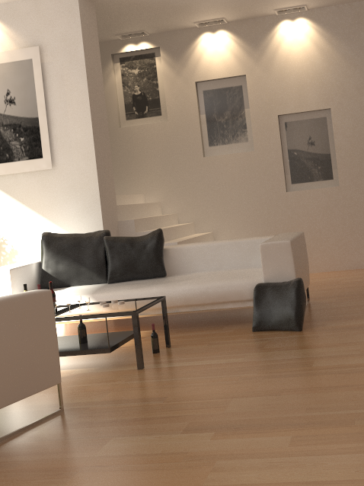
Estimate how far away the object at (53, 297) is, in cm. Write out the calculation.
Edge pixels: (48, 281), (56, 312)
True size ≈ 25.7 cm
Size in pixels = √((56 − 48)² + (312 − 281)²) = 32 px
Focal length ≈ 680 px
Distance from the camera = focal length × true size ÷ size in pixels = 680 × 25.7 ÷ 32 = 546.1 cm
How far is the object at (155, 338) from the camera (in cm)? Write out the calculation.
Edge pixels: (153, 323), (156, 353)
True size ≈ 24.6 cm
Size in pixels = √((156 − 153)² + (353 − 323)²) = 30 px
Distance from the camera = focal length × true size ÷ size in pixels = 680 × 24.6 ÷ 30 = 557.6 cm
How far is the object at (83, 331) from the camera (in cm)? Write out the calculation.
Edge pixels: (80, 319), (84, 344)
True size ≈ 19.8 cm
Size in pixels = √((84 − 80)² + (344 − 319)²) = 25 px
Distance from the camera = focal length × true size ÷ size in pixels = 680 × 19.8 ÷ 25 = 538.6 cm
